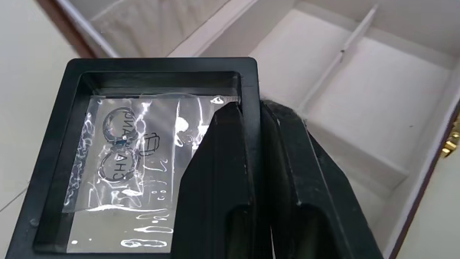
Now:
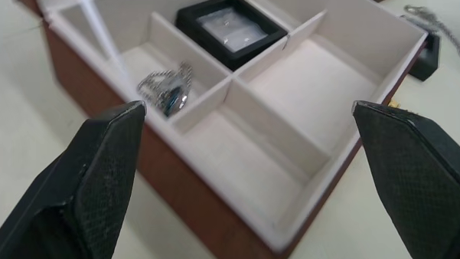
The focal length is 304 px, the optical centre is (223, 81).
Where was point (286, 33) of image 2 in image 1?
[340, 46]
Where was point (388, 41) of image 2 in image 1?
[453, 24]
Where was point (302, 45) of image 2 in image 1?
[360, 46]
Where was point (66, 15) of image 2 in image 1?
hidden
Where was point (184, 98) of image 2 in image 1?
hidden
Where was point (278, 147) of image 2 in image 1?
[356, 167]
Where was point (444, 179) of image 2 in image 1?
on the gripper
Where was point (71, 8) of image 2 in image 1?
hidden
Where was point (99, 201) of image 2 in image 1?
on the gripper
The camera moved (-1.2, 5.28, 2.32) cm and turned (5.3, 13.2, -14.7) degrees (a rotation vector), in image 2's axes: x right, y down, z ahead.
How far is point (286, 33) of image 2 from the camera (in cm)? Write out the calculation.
Match in image 1: (340, 46)
Lens distortion: small
Without the rotation = (340, 46) rotated by (-5.3, -13.2, 14.7) degrees = (267, 96)
Disparity in y = 96 - 33 = 63 px
Pixels from centre = 96 - 81 = 15 px
Depth = (focal length × move down - pixels from centre × move ahead) / disparity = (304 × 5.28 - 15 × 2.32) / 63 = (1605.12 - 34.8) / 63 = 1570.32 / 63 = 24.9 cm
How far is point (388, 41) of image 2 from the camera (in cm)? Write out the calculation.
Match in image 1: (453, 24)
Lens distortion: small
Without the rotation = (453, 24) rotated by (-5.3, -13.2, 14.7) degrees = (360, 102)
Disparity in y = 102 - 41 = 61 px
Pixels from centre = 102 - 81 = 21 px
Depth = (focal length × move down - pixels from centre × move ahead) / disparity = (304 × 5.28 - 21 × 2.32) / 61 = (1605.12 - 48.72) / 61 = 1556.4 / 61 = 25.5 cm
